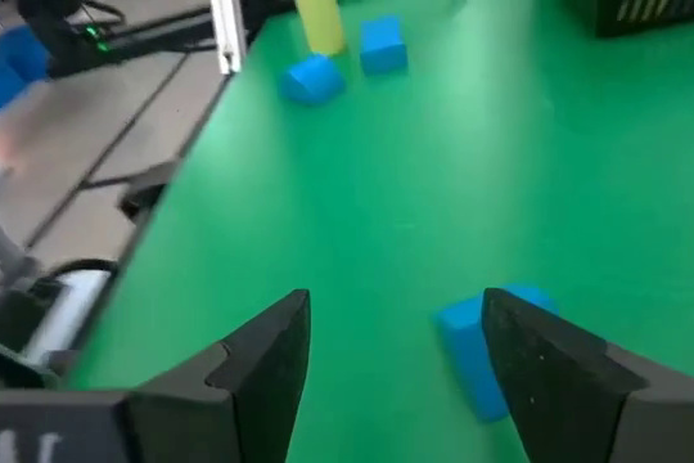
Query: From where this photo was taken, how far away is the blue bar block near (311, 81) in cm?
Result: About 26.7 cm.
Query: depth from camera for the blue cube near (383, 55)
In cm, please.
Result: About 28.1 cm.
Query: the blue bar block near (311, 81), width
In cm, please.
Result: About 3.8 cm.
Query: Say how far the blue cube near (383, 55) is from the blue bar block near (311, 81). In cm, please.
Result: About 5.4 cm.
